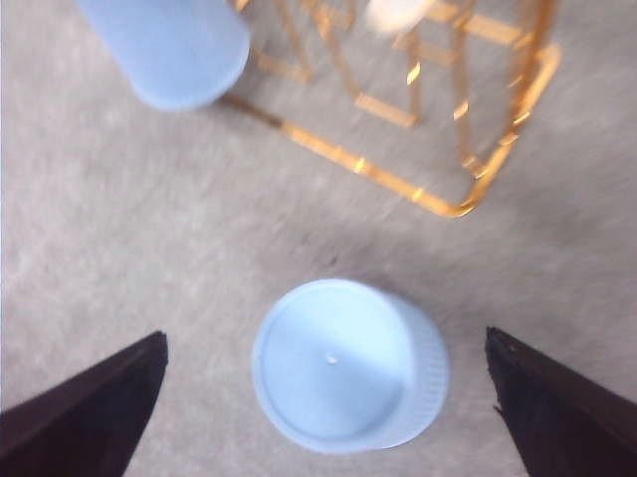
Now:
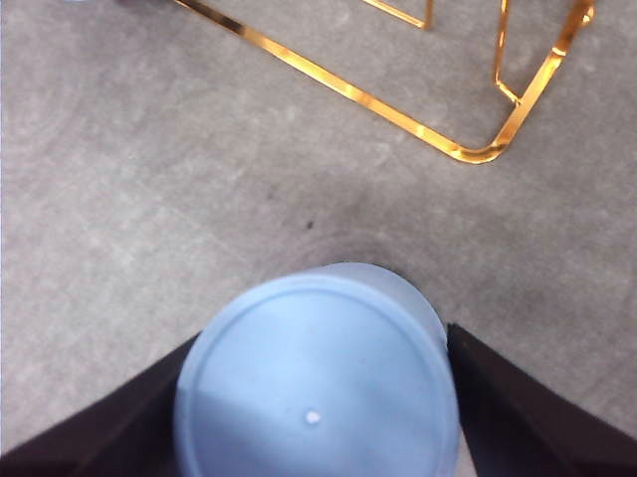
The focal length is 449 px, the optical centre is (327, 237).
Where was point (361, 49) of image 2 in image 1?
[370, 138]
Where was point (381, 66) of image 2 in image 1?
[384, 149]
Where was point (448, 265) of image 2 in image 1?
[437, 289]
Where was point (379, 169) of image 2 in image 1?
[385, 220]
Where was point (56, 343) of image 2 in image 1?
hidden
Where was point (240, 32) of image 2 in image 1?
[282, 126]
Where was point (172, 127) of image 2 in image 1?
[231, 193]
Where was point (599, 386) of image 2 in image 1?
hidden
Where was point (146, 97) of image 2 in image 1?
[212, 172]
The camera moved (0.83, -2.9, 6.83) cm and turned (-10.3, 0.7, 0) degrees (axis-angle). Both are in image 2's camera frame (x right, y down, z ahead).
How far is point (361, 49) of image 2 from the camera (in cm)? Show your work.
Match in image 1: (370, 138)
Lens distortion: small
Corrected for the turn = (370, 138) rotated by (10.3, -0.7, 0) degrees = (367, 49)
Parallax in x = 367 − 361 = 6 px, too small to triangulate
Depth by eye ≈ 21.2 cm
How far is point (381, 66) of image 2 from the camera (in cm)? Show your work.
Match in image 1: (384, 149)
Lens distortion: small
Corrected for the turn = (384, 149) rotated by (10.3, -0.7, 0) degrees = (381, 61)
Parallax in y = 61 − 66 = -5 px, too small to triangulate
Depth by eye ≈ 20.9 cm
